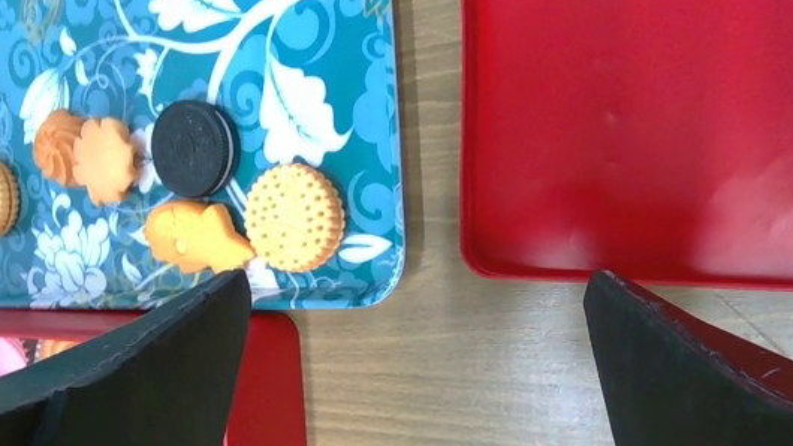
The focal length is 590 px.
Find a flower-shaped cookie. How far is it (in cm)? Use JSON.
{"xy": [105, 168], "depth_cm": 29.2}
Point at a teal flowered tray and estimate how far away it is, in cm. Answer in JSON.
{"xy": [112, 15], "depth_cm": 29.8}
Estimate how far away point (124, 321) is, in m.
0.273
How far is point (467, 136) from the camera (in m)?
0.231
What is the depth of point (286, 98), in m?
0.262
